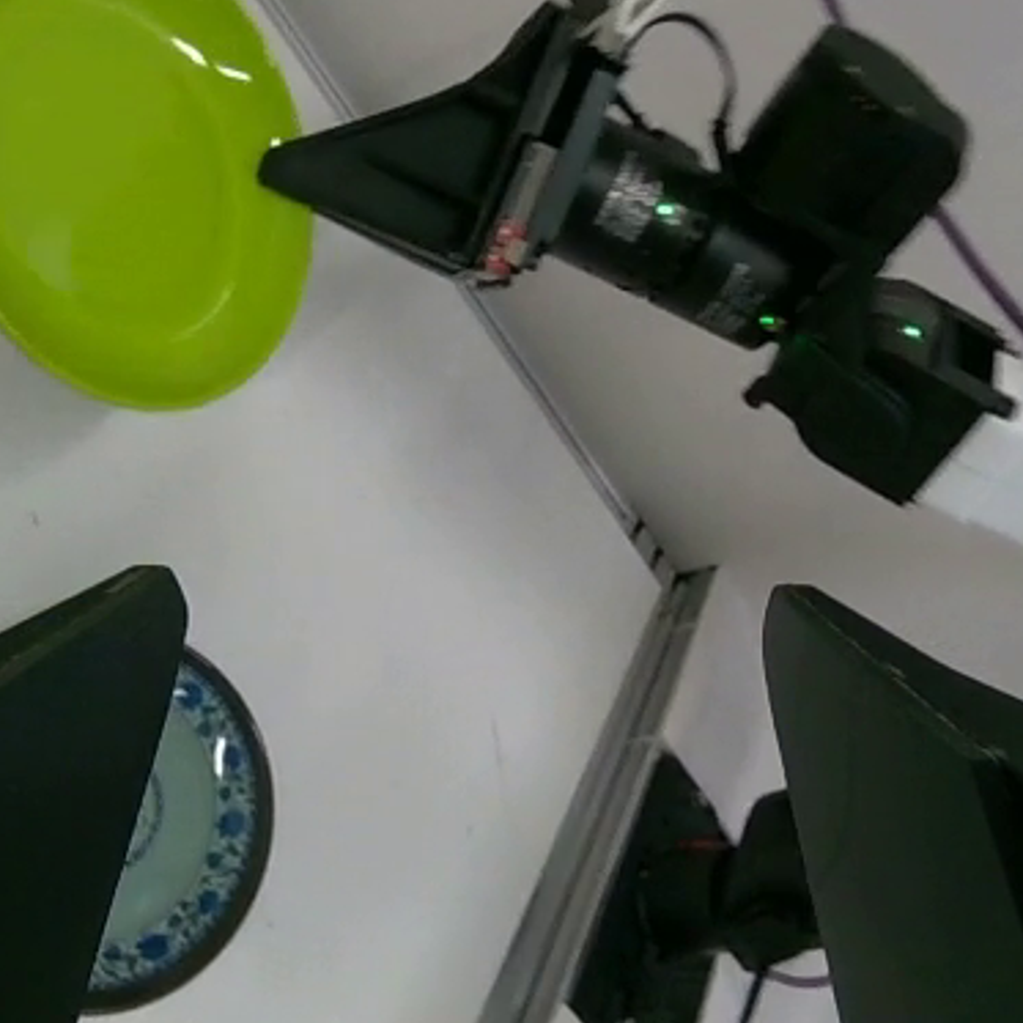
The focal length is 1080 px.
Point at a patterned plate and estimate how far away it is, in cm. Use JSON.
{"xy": [201, 835], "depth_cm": 46.6}
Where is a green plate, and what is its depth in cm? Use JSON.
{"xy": [91, 94], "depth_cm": 33.6}
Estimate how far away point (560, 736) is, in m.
0.680
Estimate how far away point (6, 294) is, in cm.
29.9
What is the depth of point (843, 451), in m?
0.408
